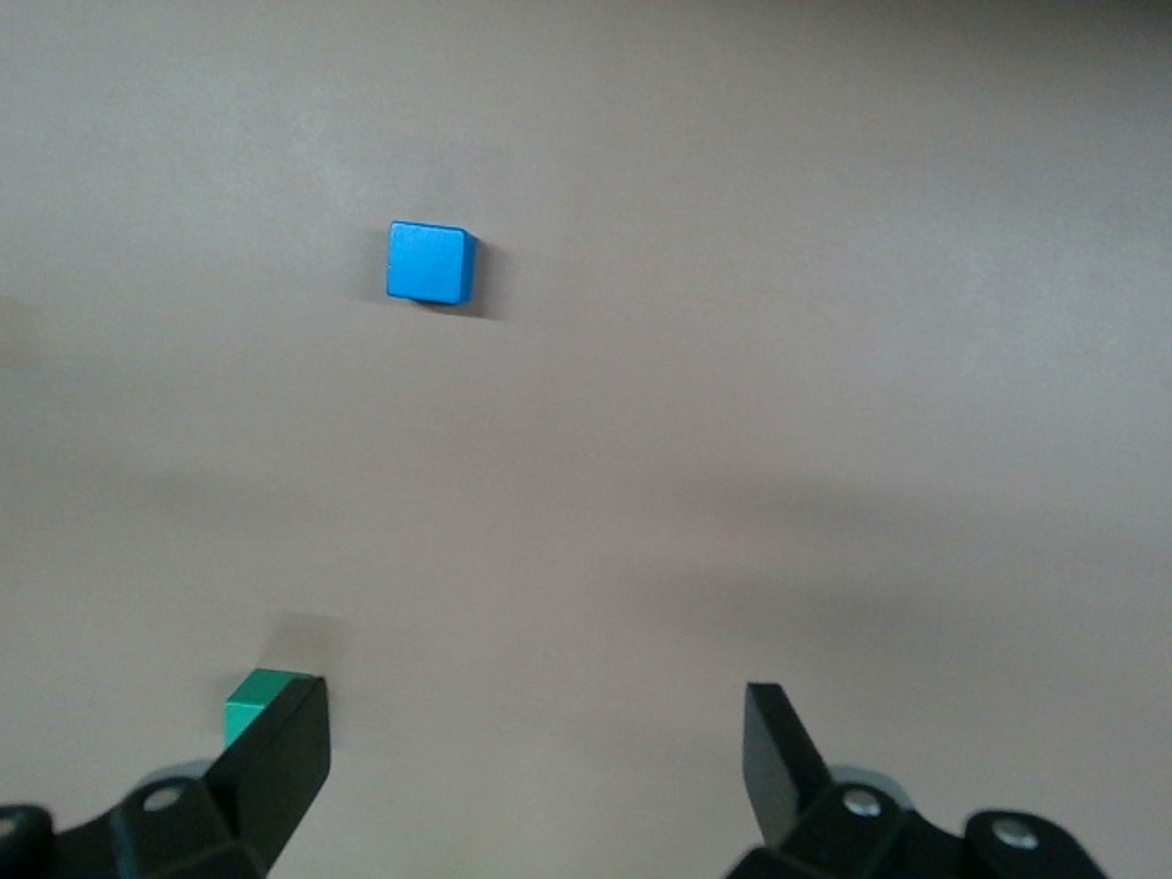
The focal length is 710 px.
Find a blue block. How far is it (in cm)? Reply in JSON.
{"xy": [433, 257], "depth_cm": 46.3}
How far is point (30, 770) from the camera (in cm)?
59.3
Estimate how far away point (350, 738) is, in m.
0.591
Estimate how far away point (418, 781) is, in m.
0.600
